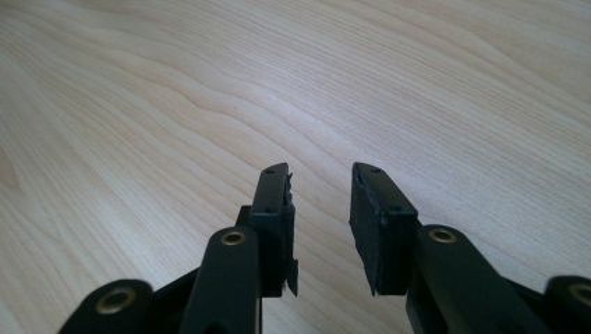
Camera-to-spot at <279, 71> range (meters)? around 0.19 m
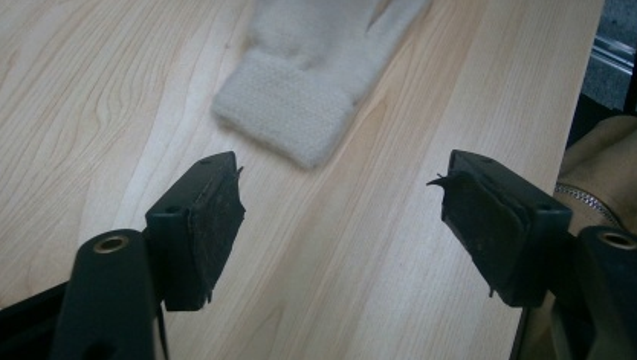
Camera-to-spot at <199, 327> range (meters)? around 0.18 m
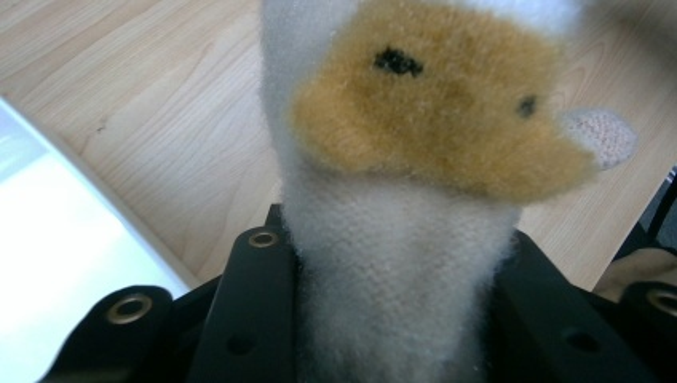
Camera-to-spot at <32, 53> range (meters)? around 0.25 m
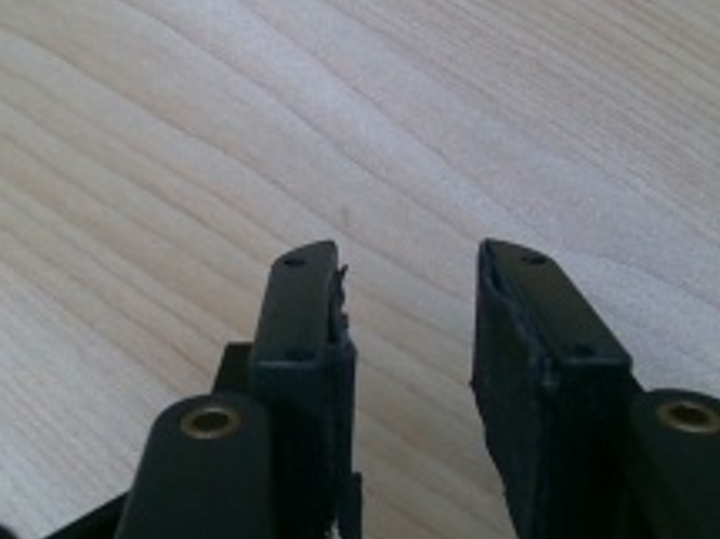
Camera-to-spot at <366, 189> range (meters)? around 0.15 m
